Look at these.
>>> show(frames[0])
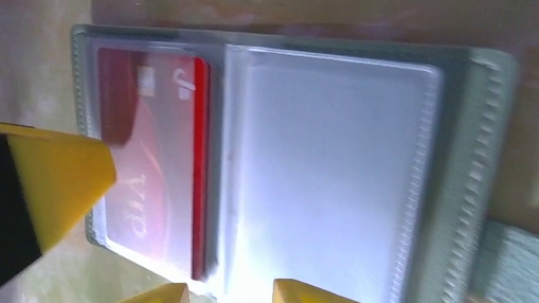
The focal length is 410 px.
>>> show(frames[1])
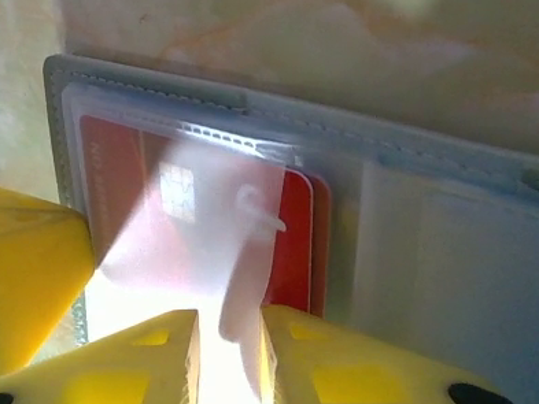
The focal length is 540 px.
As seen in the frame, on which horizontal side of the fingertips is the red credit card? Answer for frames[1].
left
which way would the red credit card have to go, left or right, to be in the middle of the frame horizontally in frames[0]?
right
